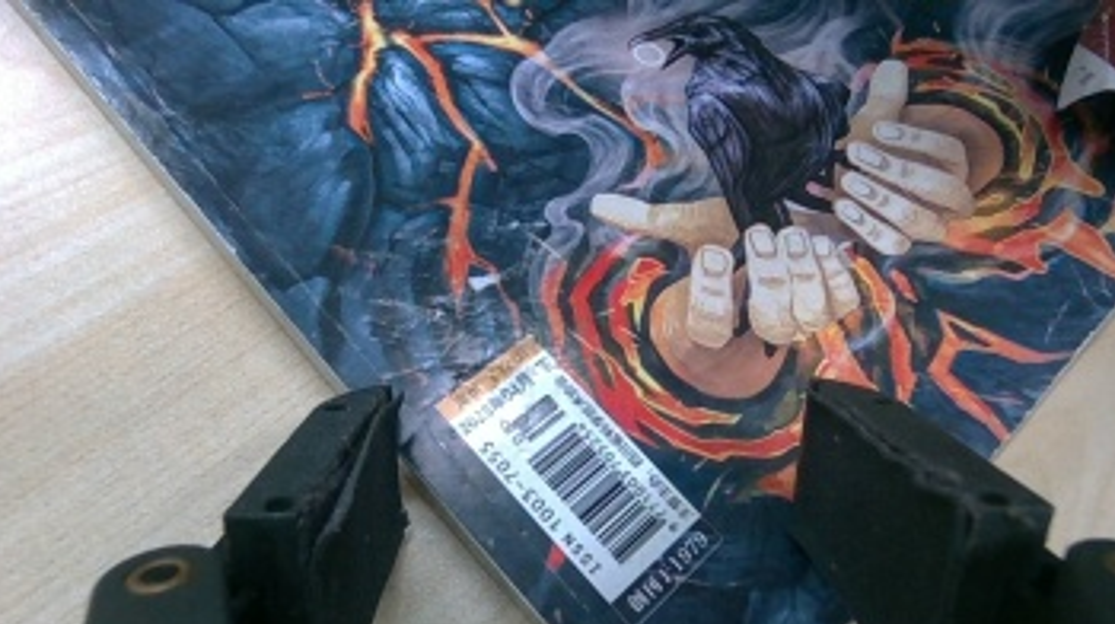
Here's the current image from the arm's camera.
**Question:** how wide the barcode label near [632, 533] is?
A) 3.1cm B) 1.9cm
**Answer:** B)

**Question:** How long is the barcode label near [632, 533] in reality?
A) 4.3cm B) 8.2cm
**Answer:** A)

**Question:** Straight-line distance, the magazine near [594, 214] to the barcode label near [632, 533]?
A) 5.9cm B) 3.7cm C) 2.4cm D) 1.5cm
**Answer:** A)

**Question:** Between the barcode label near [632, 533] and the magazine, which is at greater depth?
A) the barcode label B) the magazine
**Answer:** B)

